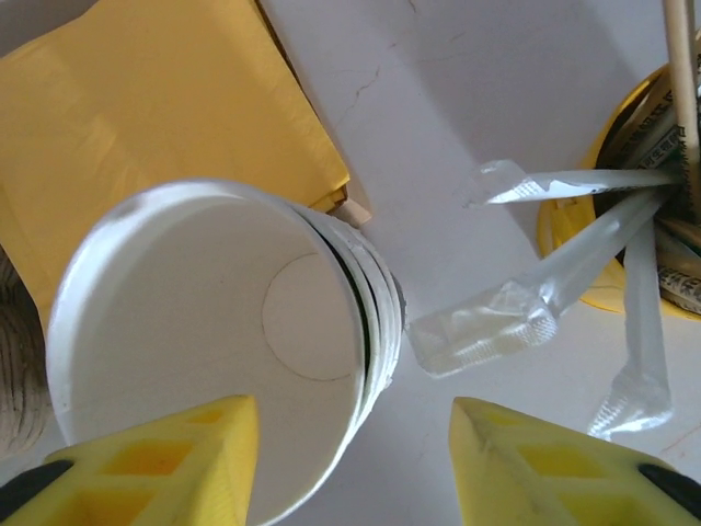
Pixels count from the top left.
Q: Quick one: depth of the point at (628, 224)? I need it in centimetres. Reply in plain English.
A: From where the picture was taken, the point at (628, 224) is about 13.8cm away.
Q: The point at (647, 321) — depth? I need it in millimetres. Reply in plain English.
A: Relative to the camera, the point at (647, 321) sits at a depth of 103mm.
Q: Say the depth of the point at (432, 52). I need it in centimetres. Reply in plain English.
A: The point at (432, 52) appears at a camera distance of 27.4cm.
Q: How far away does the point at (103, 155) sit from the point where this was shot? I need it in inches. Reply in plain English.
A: The depth of the point at (103, 155) is 10.5in.
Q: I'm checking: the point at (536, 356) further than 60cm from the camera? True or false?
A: false
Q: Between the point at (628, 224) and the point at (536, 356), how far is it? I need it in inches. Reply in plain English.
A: The actual distance between the point at (536, 356) and the point at (628, 224) is close to 5.1in.
